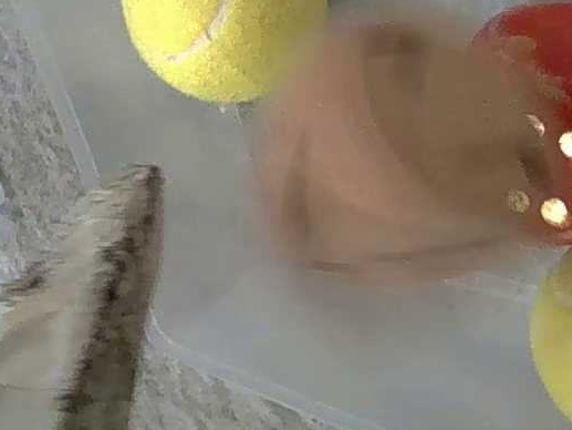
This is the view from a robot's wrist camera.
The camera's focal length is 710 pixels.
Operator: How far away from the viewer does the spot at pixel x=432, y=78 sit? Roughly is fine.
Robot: approximately 7 in
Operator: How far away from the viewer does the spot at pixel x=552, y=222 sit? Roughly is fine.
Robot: approximately 7 in
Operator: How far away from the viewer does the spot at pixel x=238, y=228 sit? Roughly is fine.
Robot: approximately 14 in
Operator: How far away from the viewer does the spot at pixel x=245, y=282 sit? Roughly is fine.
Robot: approximately 14 in
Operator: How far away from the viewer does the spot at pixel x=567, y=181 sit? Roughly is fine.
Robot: approximately 7 in
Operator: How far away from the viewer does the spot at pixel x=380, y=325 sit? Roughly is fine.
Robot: approximately 13 in
